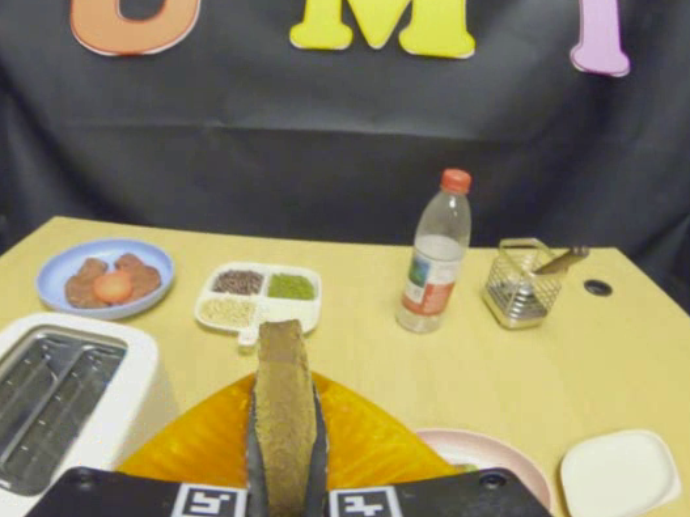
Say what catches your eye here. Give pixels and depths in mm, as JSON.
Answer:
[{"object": "bottle", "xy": [434, 253], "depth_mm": 481}]

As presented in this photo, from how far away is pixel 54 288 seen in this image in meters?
0.490

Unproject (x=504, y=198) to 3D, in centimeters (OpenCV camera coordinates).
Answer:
(34.2, -13.5, 84.6)

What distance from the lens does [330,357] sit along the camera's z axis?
0.482 metres

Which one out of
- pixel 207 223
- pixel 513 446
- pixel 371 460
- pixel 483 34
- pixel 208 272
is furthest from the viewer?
pixel 207 223

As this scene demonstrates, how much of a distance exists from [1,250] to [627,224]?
1.512 meters

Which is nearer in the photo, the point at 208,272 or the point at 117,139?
the point at 208,272

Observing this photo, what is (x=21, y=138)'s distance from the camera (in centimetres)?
66.2

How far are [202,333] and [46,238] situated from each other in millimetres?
408

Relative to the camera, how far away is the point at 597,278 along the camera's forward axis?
66.0 cm

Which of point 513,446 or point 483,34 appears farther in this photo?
point 483,34

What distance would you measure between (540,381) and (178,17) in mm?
874

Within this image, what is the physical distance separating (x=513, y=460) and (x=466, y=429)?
73mm

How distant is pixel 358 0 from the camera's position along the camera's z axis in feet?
2.065

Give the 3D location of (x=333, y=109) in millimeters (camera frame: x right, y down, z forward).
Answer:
(-18, -314, 734)

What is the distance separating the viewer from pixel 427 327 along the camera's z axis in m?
0.529

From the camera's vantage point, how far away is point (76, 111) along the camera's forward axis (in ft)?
2.153

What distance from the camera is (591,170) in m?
0.815
